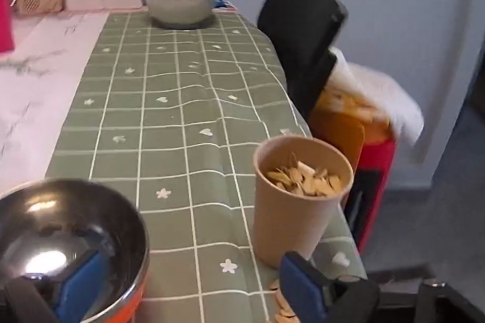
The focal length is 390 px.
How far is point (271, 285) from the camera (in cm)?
29.2
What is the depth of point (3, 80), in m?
0.575
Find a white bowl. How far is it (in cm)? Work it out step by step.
Position in the image: (181, 4)
Opposite edges: (146, 5), (214, 5)
Size in the image = 214 - 146 = 68 px
Real size ≈ 13.6 cm
Depth = focal length * real size / size in the image = 390 * 13.6 / 68 = 78.0 cm
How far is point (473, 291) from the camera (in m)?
1.093
